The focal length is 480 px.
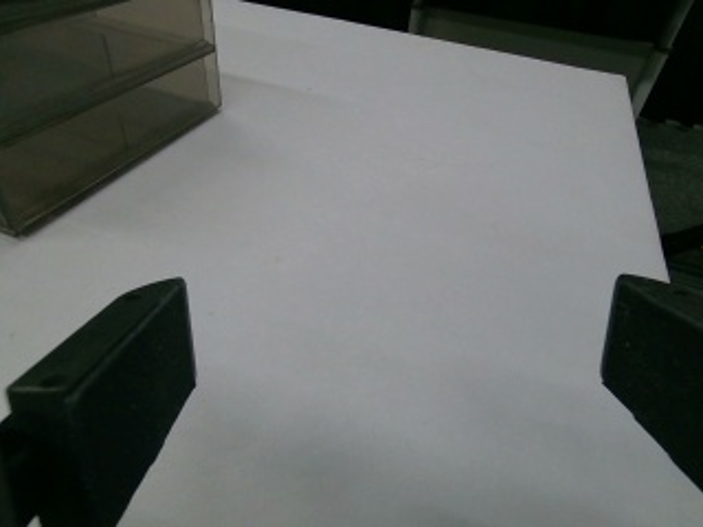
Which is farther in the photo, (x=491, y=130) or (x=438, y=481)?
(x=491, y=130)

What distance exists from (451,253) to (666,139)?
2.164 m

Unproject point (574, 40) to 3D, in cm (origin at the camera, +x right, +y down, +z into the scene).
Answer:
(76.8, -76.8, 162.4)

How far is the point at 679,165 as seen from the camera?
173.1cm

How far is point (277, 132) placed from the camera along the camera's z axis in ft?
0.845

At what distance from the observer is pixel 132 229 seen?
189 mm

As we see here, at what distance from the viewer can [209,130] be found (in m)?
0.254

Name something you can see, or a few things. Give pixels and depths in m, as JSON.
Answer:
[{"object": "box", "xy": [47, 99], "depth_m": 0.171}]

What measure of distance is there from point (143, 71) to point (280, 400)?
0.158 metres

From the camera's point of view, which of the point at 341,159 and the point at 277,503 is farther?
the point at 341,159

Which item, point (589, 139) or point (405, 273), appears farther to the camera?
point (589, 139)

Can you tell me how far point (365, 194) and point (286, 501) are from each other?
0.139 metres

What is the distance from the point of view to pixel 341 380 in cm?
14.4

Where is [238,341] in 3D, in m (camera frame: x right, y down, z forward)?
(-0.036, 0.025, 0.153)

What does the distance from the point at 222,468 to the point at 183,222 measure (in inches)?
4.18

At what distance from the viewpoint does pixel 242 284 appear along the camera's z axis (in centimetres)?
17.1

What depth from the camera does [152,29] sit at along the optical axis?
20.6 centimetres

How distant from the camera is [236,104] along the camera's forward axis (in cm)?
28.1
